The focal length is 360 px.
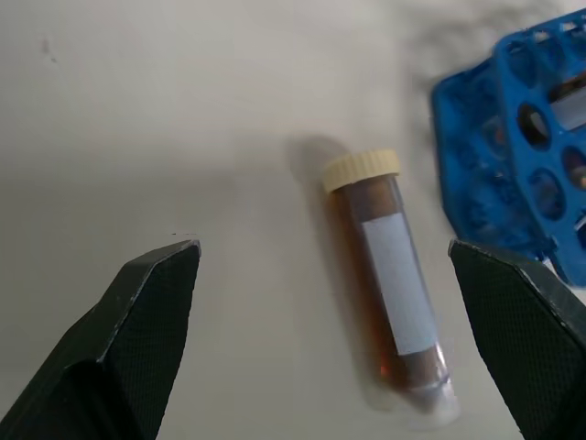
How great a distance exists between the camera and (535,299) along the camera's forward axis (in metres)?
0.065

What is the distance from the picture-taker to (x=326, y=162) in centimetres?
18.2

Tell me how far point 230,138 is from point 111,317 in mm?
113

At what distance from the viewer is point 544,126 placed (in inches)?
8.09

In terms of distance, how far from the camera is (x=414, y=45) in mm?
238

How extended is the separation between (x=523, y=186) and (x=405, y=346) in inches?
4.12

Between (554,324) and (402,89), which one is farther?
(402,89)

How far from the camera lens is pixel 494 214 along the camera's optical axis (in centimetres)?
20.2

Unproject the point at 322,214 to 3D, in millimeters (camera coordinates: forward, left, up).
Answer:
(174, -14, 3)

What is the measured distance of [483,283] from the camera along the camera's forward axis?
83 millimetres

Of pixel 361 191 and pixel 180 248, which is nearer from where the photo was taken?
pixel 180 248

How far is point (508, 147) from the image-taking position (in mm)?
189

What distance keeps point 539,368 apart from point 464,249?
3.5 centimetres

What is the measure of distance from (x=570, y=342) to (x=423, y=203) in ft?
0.512

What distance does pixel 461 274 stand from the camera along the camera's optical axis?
95mm

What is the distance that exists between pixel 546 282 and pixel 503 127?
0.501 feet

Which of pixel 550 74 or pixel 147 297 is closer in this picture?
pixel 147 297

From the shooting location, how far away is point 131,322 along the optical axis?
63 millimetres

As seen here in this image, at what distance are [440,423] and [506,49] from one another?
0.671ft

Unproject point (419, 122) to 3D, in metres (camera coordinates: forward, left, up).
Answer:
(0.224, -0.078, 0.061)

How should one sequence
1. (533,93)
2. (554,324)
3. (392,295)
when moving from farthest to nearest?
(533,93), (392,295), (554,324)

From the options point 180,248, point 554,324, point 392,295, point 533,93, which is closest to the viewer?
point 554,324

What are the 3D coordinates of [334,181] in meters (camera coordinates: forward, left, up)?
(0.164, -0.019, 0.018)
